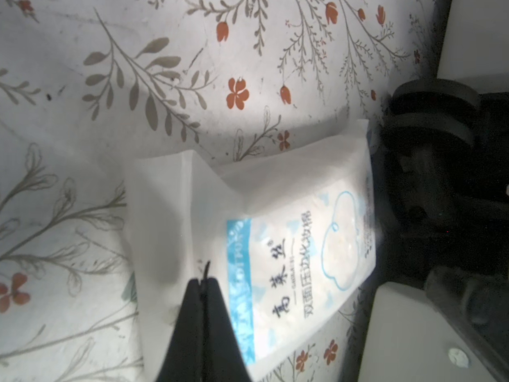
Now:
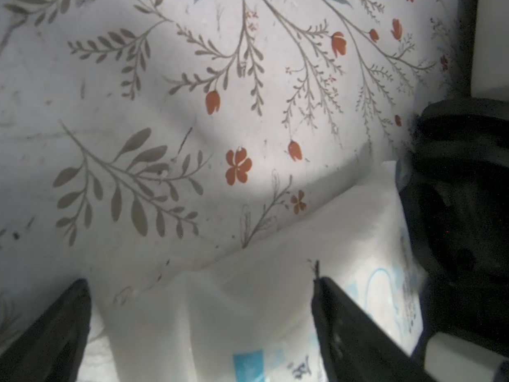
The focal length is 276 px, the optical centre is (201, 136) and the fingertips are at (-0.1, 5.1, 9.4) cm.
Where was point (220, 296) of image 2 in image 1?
[217, 179]
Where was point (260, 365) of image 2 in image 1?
[247, 232]
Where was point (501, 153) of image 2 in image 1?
[454, 125]
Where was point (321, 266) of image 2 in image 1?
[300, 177]
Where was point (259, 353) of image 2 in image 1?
[247, 221]
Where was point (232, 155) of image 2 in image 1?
[233, 82]
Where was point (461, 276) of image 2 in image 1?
[411, 228]
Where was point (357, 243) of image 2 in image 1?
[332, 167]
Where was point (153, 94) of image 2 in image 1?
[173, 9]
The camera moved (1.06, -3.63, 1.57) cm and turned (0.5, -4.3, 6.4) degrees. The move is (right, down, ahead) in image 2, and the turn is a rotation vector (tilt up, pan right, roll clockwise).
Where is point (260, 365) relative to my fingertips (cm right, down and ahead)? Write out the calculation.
In image 1: (247, 232)
Lens distortion: small
Without the rotation = (247, 232) rotated by (-0.5, 4.3, -6.4) degrees = (280, 229)
Disparity in y = 229 − 365 = -136 px
Pixels from centre = 229 − 136 = 93 px
Depth = (focal length × move down − pixels from centre × move ahead) / disparity = (276 × (-3.63) − 93 × 1.57) / (-136) = (-1001.88 − 146.01) / (-136) = -1147.89 / (-136) = 8.4 cm
Right of the camera ≈ 1.8 cm
Down from the camera ≈ 6.6 cm
From the fingertips = (right, down, depth) − fingertips = (1.8, 6.6, 8.4) − (-0.1, 5.1, 9.4) = (1.9, 1.5, -1.0) cm
Is that point where the fingertips would close? yes
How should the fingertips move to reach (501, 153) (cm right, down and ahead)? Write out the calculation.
In image 1: (454, 125)
Lens distortion: small
Without the rotation = (454, 125) rotated by (-0.5, 4.3, -6.4) degrees = (492, 95)
Disparity in y = 95 − 153 = -58 px
Pixels from centre = 95 − 136 = -41 px
Depth = (focal length × move down − pixels from centre × move ahead) / disparity = (276 × (-3.63) − (-41) × 1.57) / (-58) = (-1001.88 − (-64.37)) / (-58) = -937.51 / (-58) = 16.2 cm
Right of the camera = (x − centre x) × depth / focal length = (501 − 201) × 16.2 / 276 = 17.6 cm
Down from the camera = (y − centre y) × depth / focal length = (153 − 136) × 16.2 / 276 = 1.0 cm
From the fingertips = (right, down, depth) − fingertips = (17.6, 1.0, 16.2) − (-0.1, 5.1, 9.4) = (17.7, -4.1, 6.8) cm
Is that point where the fingertips would close? no
